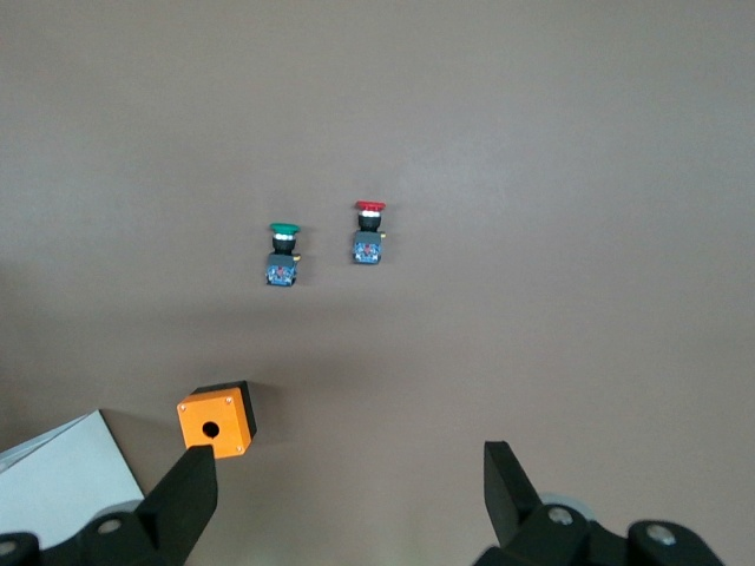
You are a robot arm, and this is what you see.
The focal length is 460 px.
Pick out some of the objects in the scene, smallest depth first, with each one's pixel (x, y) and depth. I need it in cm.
white box: [54, 482], 50.7 cm
orange and black box: [221, 415], 56.6 cm
small toy figure: [367, 247], 57.7 cm
small toy figure: [282, 264], 58.0 cm

